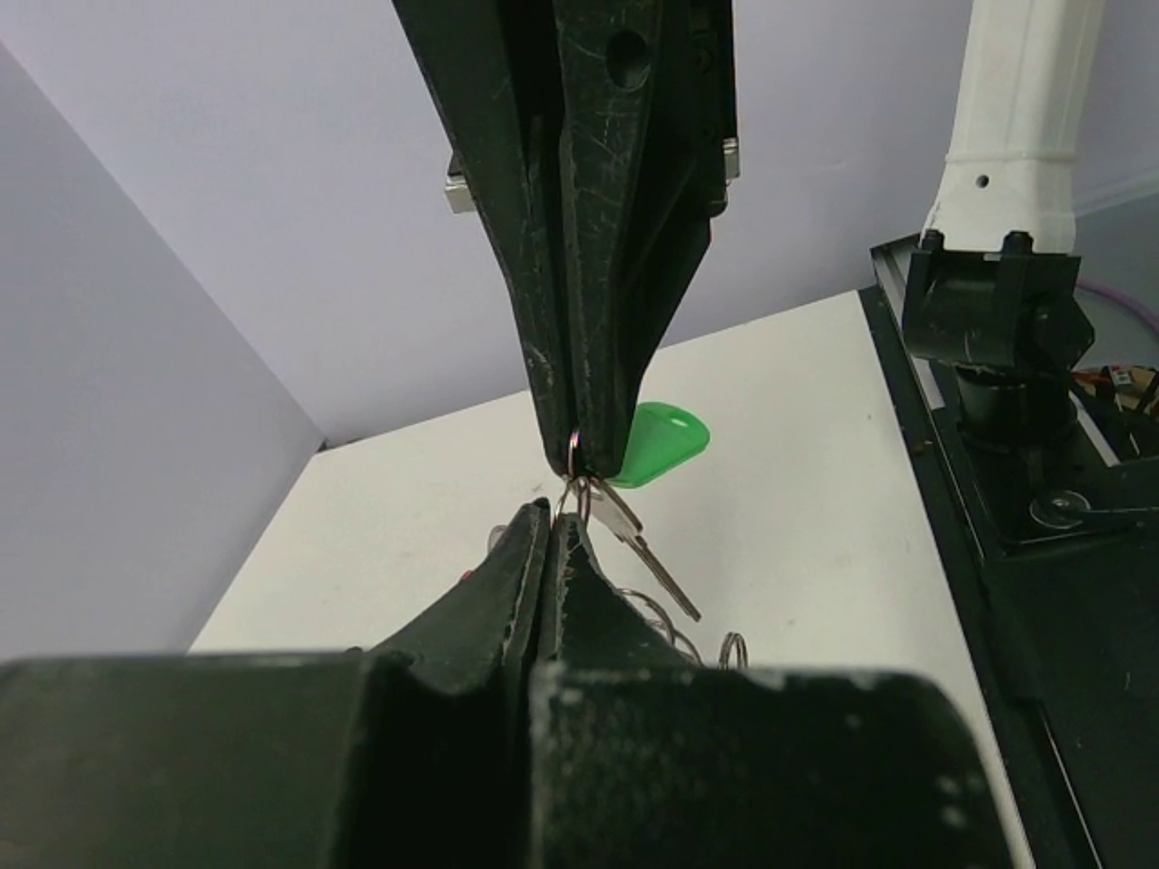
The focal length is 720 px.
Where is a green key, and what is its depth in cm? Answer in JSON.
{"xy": [670, 435], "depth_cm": 15.8}
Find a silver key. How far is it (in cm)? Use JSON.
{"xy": [609, 507], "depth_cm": 15.4}
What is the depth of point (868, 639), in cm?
41.5
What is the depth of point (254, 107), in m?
0.71
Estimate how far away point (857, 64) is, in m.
0.61
